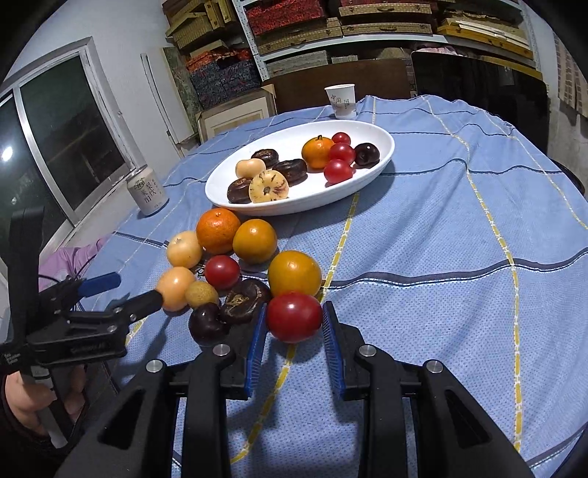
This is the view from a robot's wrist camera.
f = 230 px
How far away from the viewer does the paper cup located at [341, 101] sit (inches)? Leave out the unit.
17.2

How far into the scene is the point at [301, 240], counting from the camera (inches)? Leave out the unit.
8.2

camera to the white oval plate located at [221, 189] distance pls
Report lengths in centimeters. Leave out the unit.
28.6

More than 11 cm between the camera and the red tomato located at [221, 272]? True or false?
true

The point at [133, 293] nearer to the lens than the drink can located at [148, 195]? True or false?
true

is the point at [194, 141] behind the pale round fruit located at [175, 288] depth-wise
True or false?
true

